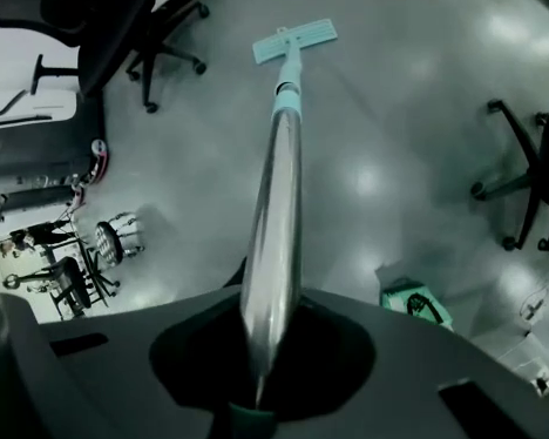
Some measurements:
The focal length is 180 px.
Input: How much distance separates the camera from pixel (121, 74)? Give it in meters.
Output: Seen from the camera, pixel (121, 74) lies at a depth of 0.830 m.
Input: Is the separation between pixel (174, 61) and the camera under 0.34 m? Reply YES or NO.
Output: NO.
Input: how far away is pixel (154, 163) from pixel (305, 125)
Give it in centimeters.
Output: Between pixel (305, 125) and pixel (154, 163), the distance is 91.5 cm.
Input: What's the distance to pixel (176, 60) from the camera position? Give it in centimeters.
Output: The estimated depth of pixel (176, 60) from the camera is 69.8 cm.
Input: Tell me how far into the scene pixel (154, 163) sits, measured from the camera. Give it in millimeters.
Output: Pixel (154, 163) sits 926 mm from the camera.
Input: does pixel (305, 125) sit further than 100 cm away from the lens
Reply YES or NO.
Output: NO.
